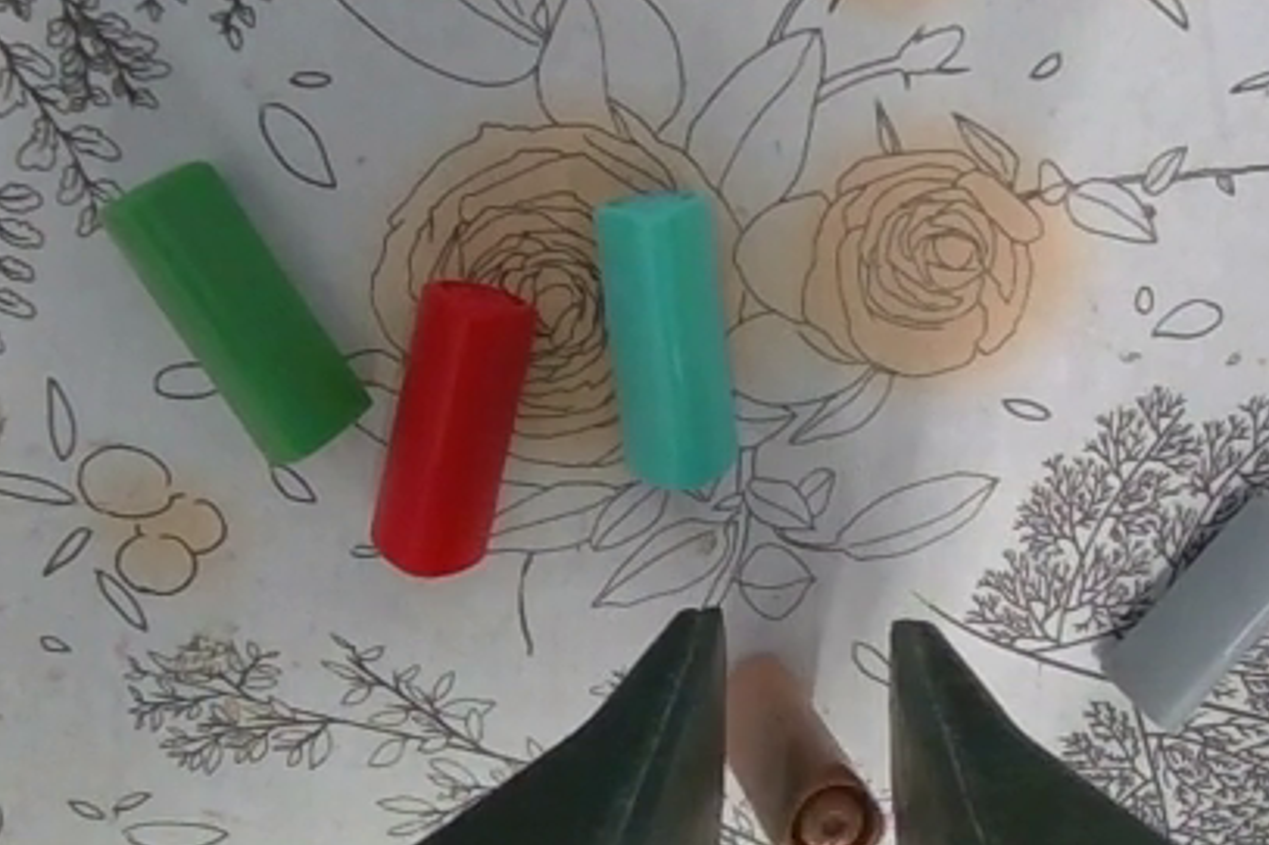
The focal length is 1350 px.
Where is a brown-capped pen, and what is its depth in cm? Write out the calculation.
Location: (815, 806)
Opposite edges: (745, 796), (834, 739)
Span in the image = √((834 - 745)² + (796 - 739)²) = 106 px
True span ≈ 1.3 cm
Depth = focal length · true span / span in the image = 1350 · 1.3 / 106 = 16.6 cm
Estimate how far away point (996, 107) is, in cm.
14.8
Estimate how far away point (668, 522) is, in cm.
15.7
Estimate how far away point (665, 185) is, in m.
0.144
